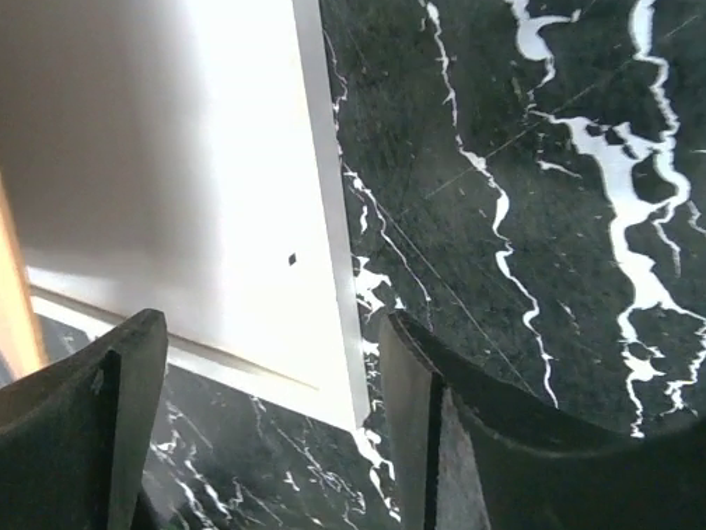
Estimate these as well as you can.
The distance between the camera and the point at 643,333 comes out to 192 mm.
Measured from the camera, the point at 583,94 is 161 mm away.
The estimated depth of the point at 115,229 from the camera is 291 mm.
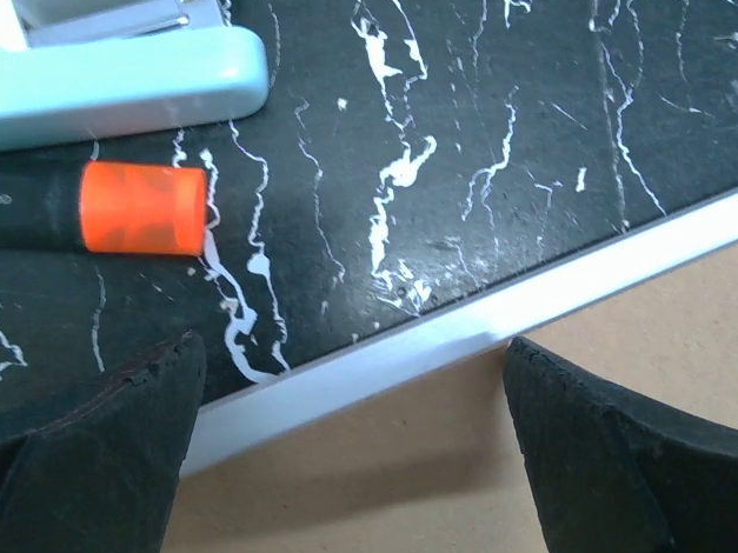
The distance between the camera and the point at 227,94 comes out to 145 mm.
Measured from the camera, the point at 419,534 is 155 mm away.
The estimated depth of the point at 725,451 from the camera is 65 mm.
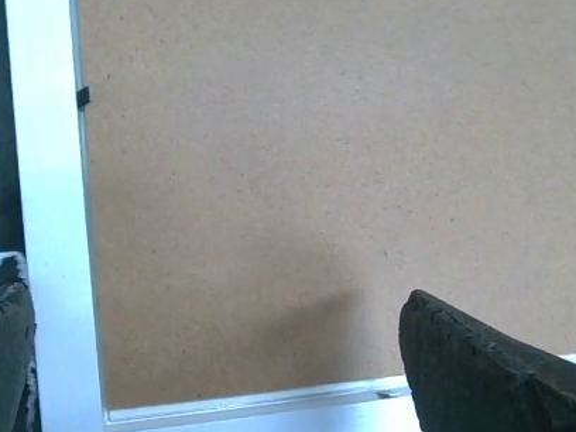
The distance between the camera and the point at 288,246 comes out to 172 mm.
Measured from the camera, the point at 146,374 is 161 mm away.
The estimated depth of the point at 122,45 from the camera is 156 mm.
